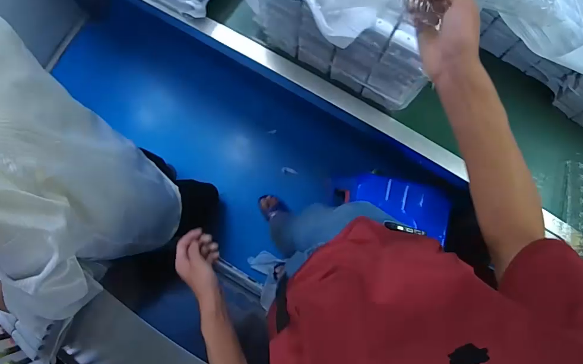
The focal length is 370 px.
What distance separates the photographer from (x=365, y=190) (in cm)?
93.1

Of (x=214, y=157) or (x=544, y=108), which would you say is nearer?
(x=544, y=108)

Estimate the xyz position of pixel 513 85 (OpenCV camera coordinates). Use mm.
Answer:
(604, -241, 831)

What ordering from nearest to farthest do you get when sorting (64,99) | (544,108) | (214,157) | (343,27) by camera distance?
(343,27), (64,99), (544,108), (214,157)

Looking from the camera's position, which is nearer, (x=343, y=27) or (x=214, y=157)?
(x=343, y=27)

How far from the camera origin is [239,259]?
58.34 inches

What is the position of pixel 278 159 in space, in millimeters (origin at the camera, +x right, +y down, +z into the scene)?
(-53, -95, 1528)

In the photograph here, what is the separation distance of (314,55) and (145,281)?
2.558 ft

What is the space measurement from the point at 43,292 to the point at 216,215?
1.047 meters

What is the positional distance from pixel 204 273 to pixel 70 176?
0.863 feet

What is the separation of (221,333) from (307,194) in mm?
1010

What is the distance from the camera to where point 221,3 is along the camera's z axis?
778 millimetres

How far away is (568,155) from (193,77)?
1.368 metres

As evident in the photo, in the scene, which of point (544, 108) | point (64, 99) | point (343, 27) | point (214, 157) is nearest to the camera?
point (343, 27)

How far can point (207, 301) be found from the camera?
56.2 centimetres

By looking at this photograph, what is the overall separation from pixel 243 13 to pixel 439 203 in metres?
0.693

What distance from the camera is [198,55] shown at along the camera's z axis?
4.635 feet

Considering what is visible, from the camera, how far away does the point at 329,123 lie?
1495 mm

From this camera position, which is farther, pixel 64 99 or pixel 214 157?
pixel 214 157

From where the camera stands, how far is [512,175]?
13.37 inches

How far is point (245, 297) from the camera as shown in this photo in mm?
1438

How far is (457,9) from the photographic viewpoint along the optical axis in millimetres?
316

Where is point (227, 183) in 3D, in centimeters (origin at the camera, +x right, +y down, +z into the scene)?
(-26.3, 0.8, 149.3)
